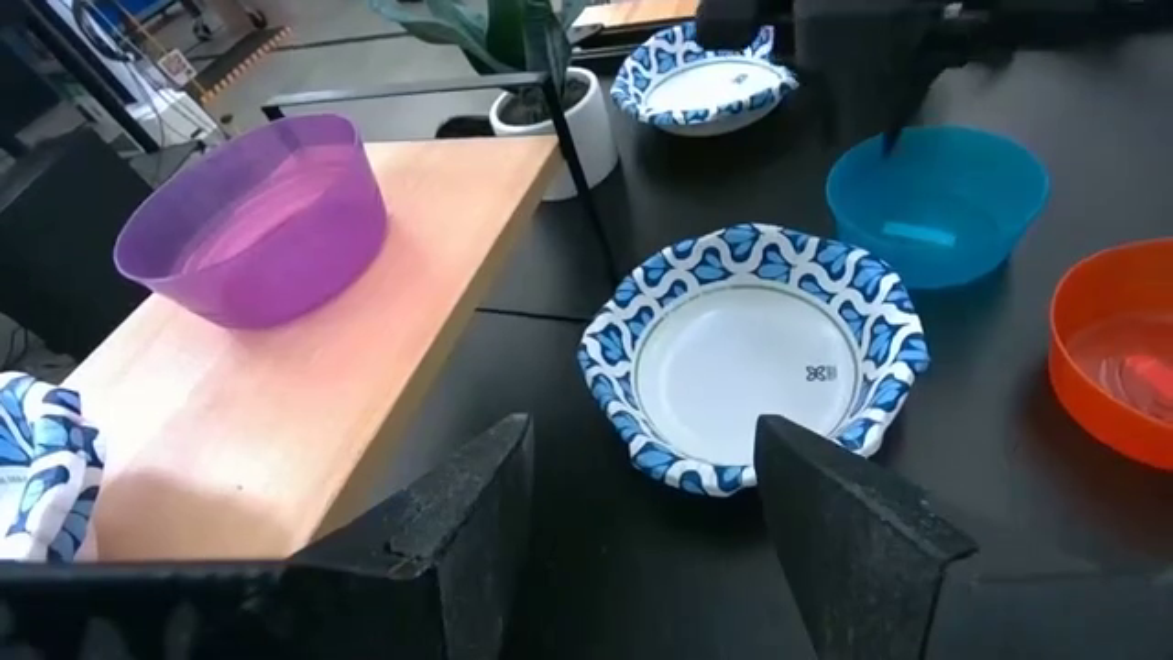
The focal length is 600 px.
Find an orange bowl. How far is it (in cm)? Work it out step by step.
Pixel: (1109, 363)
Edge pixels: (1110, 248), (1110, 446)
Size in pixels = 446 - 248 = 198 px
Physical size ≈ 9.9 cm
Depth = focal length · physical size / size in pixels = 600 · 9.9 / 198 = 30.0 cm
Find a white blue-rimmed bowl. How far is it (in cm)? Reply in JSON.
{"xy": [759, 321], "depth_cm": 37.6}
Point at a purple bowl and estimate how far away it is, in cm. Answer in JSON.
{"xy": [299, 246], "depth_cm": 24.4}
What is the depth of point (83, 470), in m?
0.173
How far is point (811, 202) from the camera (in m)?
0.442
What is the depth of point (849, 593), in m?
0.075
